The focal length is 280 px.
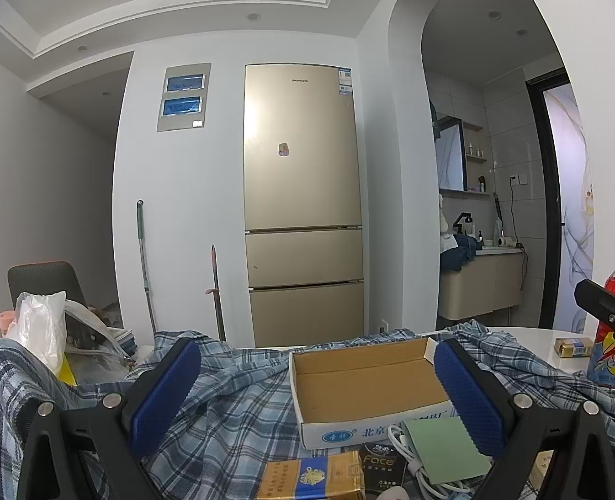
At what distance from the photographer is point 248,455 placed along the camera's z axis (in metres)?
0.226

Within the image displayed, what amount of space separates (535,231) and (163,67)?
9.659 feet

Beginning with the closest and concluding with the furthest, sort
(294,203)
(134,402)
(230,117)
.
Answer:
(134,402) < (294,203) < (230,117)

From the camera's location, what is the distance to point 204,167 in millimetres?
1588

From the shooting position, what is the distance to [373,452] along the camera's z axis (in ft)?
0.685

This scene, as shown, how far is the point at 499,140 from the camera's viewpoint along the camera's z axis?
183.8 cm

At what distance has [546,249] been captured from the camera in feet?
4.880

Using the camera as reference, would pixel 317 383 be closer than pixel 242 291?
Yes

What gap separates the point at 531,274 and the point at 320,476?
87.70 inches

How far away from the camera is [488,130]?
192.3cm

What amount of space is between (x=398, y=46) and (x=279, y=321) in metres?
1.676

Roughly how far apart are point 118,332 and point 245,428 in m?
0.371

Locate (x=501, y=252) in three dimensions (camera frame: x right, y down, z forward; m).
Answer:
(1.226, 0.007, 1.474)

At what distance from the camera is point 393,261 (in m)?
1.497

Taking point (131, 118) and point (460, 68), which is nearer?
point (131, 118)

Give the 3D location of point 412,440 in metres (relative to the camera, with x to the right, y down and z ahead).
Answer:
(0.096, 0.177, 0.203)

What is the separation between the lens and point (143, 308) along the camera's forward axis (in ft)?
5.134
